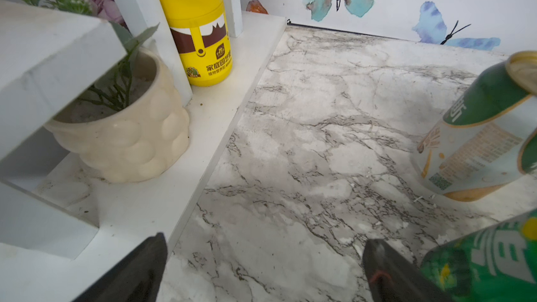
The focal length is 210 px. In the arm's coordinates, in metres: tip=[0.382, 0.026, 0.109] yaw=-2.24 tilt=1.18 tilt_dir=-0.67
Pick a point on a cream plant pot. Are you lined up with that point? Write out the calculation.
Cream plant pot: pixel (127, 137)
Where the gripper would land, going straight down: (265, 280)
Offset right in the image ≈ -0.100 m
Offset up in the image ≈ 0.074 m
Image right, in the arm's axes = (cos(yaw), sin(yaw)) = (cos(-2.24), sin(-2.24)) = (-0.620, -0.784)
Image up, in the arm's axes = (-sin(yaw), cos(yaw)) = (0.784, -0.620)
Move = offset right × image right + offset up × image up = -0.100 × (-0.620, -0.784) + 0.074 × (0.784, -0.620) = (0.120, 0.033) m
New position = tip + move = (0.382, 0.026) + (0.120, 0.033) = (0.502, 0.059) m
Length of the move = √(0.120² + 0.033²) = 0.124 m
Lined up (within 0.02 m)? 0.124 ≥ 0.02, so no
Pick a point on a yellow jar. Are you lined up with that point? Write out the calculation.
Yellow jar: pixel (192, 21)
Where the gripper would land, going straight down: (265, 280)
Offset right in the image ≈ -0.070 m
Offset up in the image ≈ 0.190 m
Image right, in the arm's axes = (cos(yaw), sin(yaw)) = (cos(-2.24), sin(-2.24)) = (-0.620, -0.784)
Image up, in the arm's axes = (-sin(yaw), cos(yaw)) = (0.784, -0.620)
Move = offset right × image right + offset up × image up = -0.070 × (-0.620, -0.784) + 0.190 × (0.784, -0.620) = (0.192, -0.063) m
New position = tip + move = (0.382, 0.026) + (0.192, -0.063) = (0.574, -0.037) m
Length of the move = √(0.192² + (-0.063)²) = 0.202 m
Lined up (within 0.02 m)? 0.202 ≥ 0.02, so no
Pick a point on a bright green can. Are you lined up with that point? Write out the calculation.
Bright green can: pixel (500, 263)
Where the gripper would land, going straight down: (265, 280)
Offset right in the image ≈ 0.114 m
Offset up in the image ≈ -0.004 m
Image right, in the arm's axes = (cos(yaw), sin(yaw)) = (cos(-2.24), sin(-2.24)) = (-0.620, -0.784)
Image up, in the arm's axes = (-sin(yaw), cos(yaw)) = (0.784, -0.620)
Move = offset right × image right + offset up × image up = 0.114 × (-0.620, -0.784) + (-0.004) × (0.784, -0.620) = (-0.074, -0.087) m
New position = tip + move = (0.382, 0.026) + (-0.074, -0.087) = (0.308, -0.061) m
Length of the move = √((-0.074)² + (-0.087)²) = 0.114 m
Lined up (within 0.02 m)? 0.114 ≥ 0.02, so no
